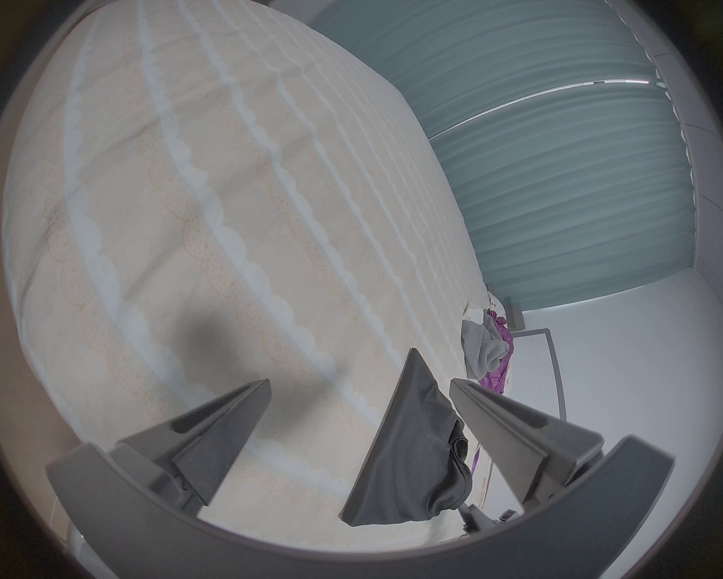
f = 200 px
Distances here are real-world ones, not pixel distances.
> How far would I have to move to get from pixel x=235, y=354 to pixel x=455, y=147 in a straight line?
Approximately 165 centimetres.
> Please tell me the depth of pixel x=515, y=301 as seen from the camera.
Approximately 155 centimetres.
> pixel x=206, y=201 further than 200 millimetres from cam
No.
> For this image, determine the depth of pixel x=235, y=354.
Approximately 10 centimetres.
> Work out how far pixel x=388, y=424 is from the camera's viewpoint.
Approximately 19 centimetres.
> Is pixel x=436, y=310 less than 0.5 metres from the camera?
Yes.
